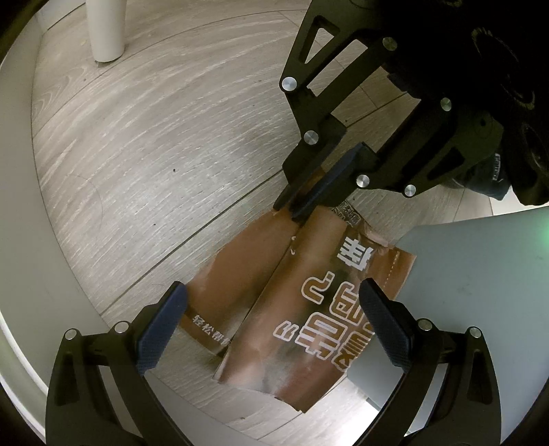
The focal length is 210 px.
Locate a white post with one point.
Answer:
(104,31)

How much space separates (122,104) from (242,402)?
28.6cm

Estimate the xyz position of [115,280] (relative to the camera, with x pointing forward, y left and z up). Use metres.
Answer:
(0.121, 0.117, -0.043)

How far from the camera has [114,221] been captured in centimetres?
12.3

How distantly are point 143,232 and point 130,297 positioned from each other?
0.167 ft

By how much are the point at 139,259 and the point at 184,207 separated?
2.00 inches

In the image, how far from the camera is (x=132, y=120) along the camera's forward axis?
0.126 metres

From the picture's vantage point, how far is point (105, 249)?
4.74 inches

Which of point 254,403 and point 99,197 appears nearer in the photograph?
point 99,197

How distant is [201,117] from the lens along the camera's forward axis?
14.0cm

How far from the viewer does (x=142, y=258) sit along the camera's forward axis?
12.8 cm

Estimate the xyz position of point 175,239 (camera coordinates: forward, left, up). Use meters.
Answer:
(0.135, 0.067, -0.011)

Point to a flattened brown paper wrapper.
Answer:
(308, 274)

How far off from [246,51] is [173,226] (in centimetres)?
17.2

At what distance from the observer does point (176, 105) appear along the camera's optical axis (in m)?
0.135

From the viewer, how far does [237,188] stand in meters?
0.146

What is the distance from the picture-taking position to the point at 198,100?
14.0cm
